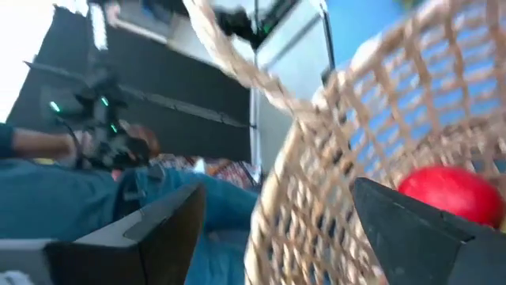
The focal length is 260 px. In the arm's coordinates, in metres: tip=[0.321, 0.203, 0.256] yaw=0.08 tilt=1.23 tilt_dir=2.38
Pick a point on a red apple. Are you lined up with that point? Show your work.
Red apple: at (447, 194)
Going straight down, the gripper lands at: (496, 219)
Error right in the picture: about -0.019 m
Error up in the picture: about 0.021 m
Picture right, in the arm's axes = (cos(yaw), sin(yaw)) = (cos(0.08), sin(0.08)) = (0.997, 0.080)
Picture up, in the arm's axes = (-sin(yaw), cos(yaw)) = (-0.080, 0.997)
Move = error right * picture right + error up * picture up = -0.019 * (0.997, 0.080) + 0.021 * (-0.080, 0.997) = (-0.021, 0.019) m
Target = tip + move = (0.321, 0.203) + (-0.021, 0.019) = (0.300, 0.222) m
Length of the move = sqrt((-0.021)^2 + 0.019^2) = 0.028 m
Lined up (within 0.02 m)? 0.028 >= 0.02, so no
